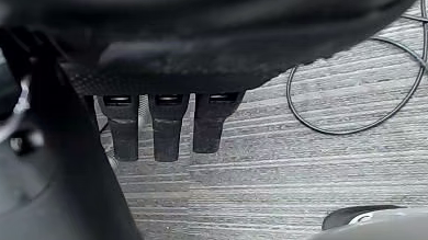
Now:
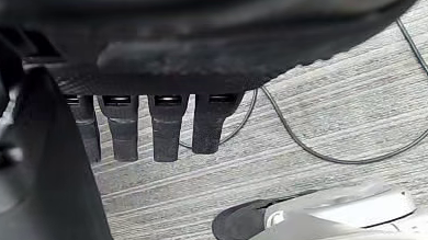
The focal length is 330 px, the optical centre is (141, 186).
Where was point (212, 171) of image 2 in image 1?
[338, 162]
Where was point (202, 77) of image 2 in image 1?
on the gripper
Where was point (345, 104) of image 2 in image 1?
out of view
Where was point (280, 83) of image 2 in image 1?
out of view
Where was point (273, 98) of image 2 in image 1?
out of view
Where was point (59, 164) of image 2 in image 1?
on the gripper
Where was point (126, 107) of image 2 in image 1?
on the gripper
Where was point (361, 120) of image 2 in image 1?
out of view
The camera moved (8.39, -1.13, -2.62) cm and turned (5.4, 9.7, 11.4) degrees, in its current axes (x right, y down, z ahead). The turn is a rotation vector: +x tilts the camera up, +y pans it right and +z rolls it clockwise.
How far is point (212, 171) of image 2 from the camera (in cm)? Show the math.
Same point in image 1: (338, 162)
Lens distortion: small
With the camera's turn undone = (338, 162) rotated by (-5.4, -9.7, -11.4) degrees = (263, 164)
Parallax in x = 263 - 212 = 51 px
Pixels from centre = 263 - 141 = 122 px
Depth = (focal length * move right - pixels from centre * move ahead) / parallax = (330 * 8.39 - 122 * (-2.62)) / 51 = (2768.7 - (-319.64)) / 51 = 3088.34 / 51 = 60.6 cm
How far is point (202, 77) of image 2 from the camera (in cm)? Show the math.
Same point in image 1: it moves with the camera, so can't triangulate
Depth: about 9.0 cm
